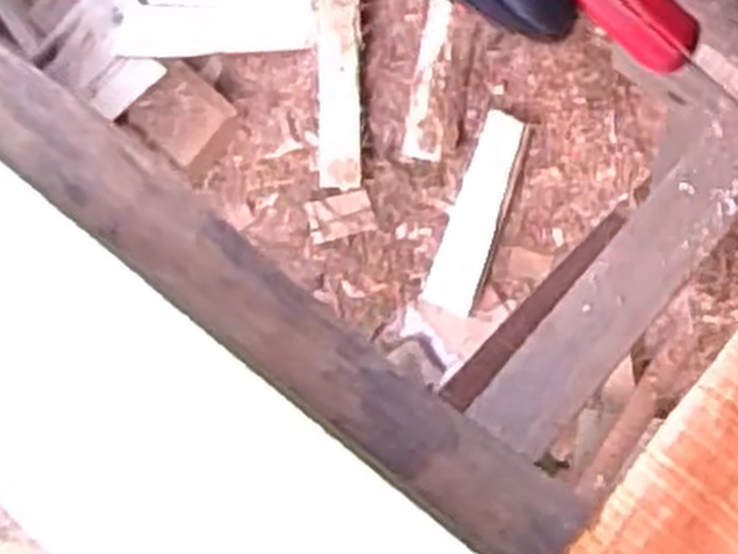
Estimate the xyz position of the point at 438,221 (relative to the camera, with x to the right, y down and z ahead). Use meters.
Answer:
(0.072, -0.058, 1.104)

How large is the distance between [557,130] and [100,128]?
2.179ft

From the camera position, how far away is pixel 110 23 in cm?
117.2

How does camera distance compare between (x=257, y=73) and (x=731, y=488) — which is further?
(x=257, y=73)

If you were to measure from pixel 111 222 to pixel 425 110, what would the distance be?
64.3cm

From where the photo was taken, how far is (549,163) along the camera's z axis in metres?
1.061

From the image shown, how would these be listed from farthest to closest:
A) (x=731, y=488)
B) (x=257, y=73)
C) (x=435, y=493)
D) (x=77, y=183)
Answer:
(x=257, y=73) > (x=77, y=183) > (x=435, y=493) > (x=731, y=488)

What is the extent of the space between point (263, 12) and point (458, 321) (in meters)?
0.397

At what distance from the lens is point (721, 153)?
0.407 metres

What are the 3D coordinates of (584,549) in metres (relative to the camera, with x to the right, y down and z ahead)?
(0.071, 0.089, 0.354)

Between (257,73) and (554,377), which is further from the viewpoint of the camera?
(257,73)

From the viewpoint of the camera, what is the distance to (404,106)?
109.0 cm

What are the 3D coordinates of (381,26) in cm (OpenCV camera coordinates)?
(1.2, -26.0, 109.1)

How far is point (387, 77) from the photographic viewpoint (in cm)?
109.5

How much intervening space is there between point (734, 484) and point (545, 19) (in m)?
0.174

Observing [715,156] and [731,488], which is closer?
[731,488]

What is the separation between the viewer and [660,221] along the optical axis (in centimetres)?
41.2

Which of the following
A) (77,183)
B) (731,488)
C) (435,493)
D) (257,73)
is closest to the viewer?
(731,488)

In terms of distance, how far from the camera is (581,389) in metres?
0.412

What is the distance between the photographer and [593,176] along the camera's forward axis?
3.429 feet

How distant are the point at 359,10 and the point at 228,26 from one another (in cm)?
16.8

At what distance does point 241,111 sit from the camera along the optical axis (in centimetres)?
114.3

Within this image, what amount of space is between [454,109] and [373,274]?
194mm
